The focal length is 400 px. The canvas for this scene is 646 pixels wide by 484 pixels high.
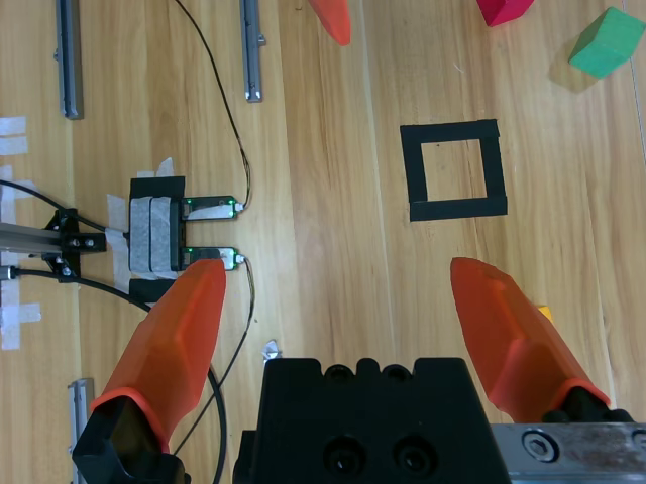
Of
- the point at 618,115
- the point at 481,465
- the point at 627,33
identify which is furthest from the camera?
the point at 618,115

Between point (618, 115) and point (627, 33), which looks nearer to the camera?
point (627, 33)

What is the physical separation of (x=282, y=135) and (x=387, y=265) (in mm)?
173

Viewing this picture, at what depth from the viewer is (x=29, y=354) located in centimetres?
39.6

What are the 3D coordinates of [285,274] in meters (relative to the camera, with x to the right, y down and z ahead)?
(-0.038, 0.025, 0.403)

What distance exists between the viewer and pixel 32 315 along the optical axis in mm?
398

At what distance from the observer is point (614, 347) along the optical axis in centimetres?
40.0

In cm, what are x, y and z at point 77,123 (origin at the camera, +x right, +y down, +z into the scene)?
(-25.8, -13.3, 41.1)

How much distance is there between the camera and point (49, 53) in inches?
16.33

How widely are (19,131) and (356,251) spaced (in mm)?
374

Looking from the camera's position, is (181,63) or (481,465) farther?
(181,63)

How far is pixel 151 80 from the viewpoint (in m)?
0.415

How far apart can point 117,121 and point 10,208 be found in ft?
0.465

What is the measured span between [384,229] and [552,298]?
0.188 meters

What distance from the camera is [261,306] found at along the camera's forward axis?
401 mm

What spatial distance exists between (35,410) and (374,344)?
347 mm

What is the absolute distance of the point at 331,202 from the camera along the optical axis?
0.408 m

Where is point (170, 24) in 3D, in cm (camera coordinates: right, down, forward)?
(-16.3, -24.2, 41.9)

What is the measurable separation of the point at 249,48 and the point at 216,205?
0.542 feet

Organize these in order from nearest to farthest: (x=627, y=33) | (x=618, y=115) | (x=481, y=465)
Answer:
(x=481, y=465), (x=627, y=33), (x=618, y=115)

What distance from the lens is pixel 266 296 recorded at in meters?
0.401

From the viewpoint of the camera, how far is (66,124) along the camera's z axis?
411 millimetres

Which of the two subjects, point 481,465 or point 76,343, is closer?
point 481,465
